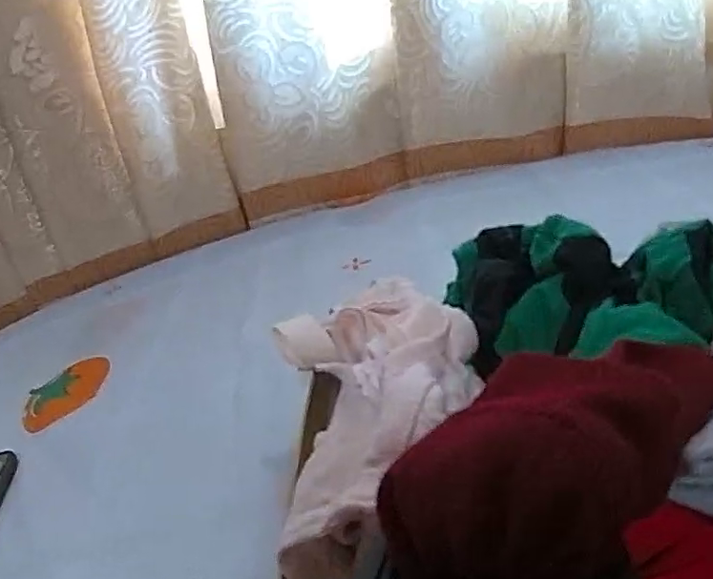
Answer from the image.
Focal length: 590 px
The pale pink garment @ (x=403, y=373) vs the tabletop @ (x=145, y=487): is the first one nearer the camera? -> yes
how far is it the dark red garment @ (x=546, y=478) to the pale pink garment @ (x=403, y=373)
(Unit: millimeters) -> 97 millimeters
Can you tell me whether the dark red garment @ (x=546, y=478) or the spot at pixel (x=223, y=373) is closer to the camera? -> The dark red garment @ (x=546, y=478) is closer to the camera.
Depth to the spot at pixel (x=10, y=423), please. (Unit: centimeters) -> About 35 centimeters.
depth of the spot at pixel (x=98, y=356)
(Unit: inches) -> The spot at pixel (x=98, y=356) sits about 15 inches away.
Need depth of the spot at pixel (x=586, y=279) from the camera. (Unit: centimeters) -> Somewhere near 18 centimeters.
